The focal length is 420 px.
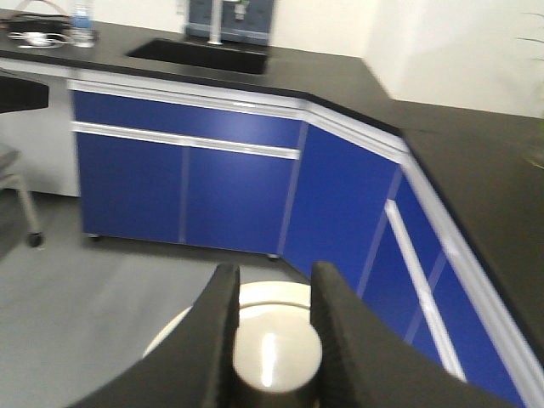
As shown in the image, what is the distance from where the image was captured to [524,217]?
79.3 cm

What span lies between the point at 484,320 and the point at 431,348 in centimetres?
22.7

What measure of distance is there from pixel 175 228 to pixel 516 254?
1296 mm

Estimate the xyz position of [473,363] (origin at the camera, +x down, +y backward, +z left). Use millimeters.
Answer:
(281, -691, -328)

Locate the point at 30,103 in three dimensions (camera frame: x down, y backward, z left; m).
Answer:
(-0.076, -0.367, 0.209)

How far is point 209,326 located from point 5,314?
1682 millimetres

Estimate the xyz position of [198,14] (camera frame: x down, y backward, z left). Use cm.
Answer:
(-75.5, -179.9, 31.1)

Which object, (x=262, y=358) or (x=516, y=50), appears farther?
(x=516, y=50)

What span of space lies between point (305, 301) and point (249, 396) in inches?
2.15

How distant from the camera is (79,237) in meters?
1.857

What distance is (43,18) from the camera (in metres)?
1.587

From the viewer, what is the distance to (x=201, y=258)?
1.806 meters

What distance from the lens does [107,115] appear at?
1.475 metres

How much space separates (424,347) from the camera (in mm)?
888

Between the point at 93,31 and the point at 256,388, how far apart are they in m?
1.784

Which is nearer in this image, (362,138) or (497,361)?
(497,361)

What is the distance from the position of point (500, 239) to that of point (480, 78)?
2.794 ft

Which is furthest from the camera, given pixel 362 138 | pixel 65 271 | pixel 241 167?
pixel 65 271

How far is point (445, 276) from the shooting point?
83.4cm

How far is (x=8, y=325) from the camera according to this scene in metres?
1.408

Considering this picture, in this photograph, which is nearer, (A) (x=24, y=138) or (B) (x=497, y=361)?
(B) (x=497, y=361)

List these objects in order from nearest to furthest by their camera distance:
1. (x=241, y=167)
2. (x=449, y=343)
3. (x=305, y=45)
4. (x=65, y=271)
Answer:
(x=449, y=343) → (x=241, y=167) → (x=65, y=271) → (x=305, y=45)

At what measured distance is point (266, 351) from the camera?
0.089 meters
